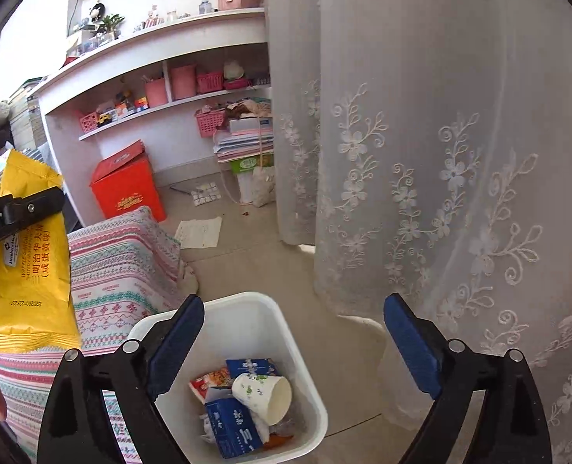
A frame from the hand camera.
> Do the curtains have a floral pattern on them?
Yes, they do.
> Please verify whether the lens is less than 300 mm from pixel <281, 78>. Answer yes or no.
No.
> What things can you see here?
I can see a white bin with discarded items, a yellow packet, black gripper parts, sheer curtains, a striped cover, a red box, and shelves with baskets and stacked papers.
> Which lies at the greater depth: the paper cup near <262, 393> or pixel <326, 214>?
Pixel <326, 214>.
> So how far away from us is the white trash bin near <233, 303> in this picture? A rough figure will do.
~309 mm.
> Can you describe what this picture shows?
A black gripper holds a shiny yellow packet near a white bin containing discarded items, in a room with a striped patterned cover, shelves and sheer floral curtains.
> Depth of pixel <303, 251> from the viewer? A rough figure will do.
~741 mm.
